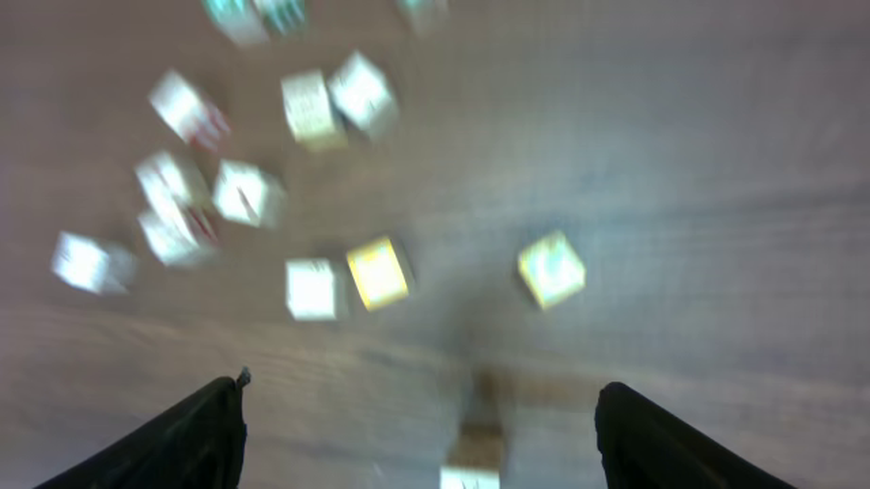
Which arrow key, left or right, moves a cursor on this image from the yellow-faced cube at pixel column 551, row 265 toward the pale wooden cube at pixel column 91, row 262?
left
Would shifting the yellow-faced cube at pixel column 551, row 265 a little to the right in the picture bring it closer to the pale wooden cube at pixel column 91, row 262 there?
no
